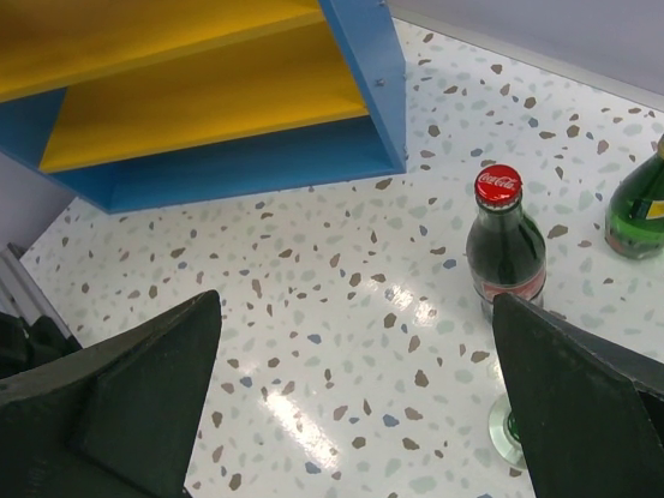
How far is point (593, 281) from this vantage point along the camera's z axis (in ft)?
1.626

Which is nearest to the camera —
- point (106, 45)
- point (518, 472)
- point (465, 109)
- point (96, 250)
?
point (518, 472)

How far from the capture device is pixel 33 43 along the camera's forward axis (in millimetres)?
561

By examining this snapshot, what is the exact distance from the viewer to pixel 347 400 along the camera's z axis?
54.5 cm

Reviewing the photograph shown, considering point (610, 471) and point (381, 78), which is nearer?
point (610, 471)

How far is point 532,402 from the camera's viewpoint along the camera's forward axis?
113mm

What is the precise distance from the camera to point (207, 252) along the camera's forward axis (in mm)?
704

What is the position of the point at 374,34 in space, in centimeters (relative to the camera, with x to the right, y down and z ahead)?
(4.7, -24.0, 52.2)

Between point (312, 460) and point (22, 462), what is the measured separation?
1.684 feet

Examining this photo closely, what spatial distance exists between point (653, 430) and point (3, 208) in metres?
0.976

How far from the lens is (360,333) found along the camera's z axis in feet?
1.873

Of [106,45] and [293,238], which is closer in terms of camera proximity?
[106,45]

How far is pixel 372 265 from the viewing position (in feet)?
1.966

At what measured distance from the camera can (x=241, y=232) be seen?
0.695m

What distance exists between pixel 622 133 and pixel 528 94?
13.0 cm

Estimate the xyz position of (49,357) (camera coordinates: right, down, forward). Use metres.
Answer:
(-0.390, 0.150, 0.673)

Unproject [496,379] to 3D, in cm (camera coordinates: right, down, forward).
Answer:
(17.6, 14.0, 49.4)

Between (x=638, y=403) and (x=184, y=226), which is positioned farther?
(x=184, y=226)

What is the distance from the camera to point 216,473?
1.863ft

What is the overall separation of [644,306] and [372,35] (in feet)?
1.351

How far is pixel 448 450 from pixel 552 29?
52.9 cm

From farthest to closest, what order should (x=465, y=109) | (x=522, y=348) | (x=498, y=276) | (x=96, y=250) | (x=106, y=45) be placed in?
(x=96, y=250), (x=465, y=109), (x=106, y=45), (x=498, y=276), (x=522, y=348)

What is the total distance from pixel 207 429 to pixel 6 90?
45.4 cm
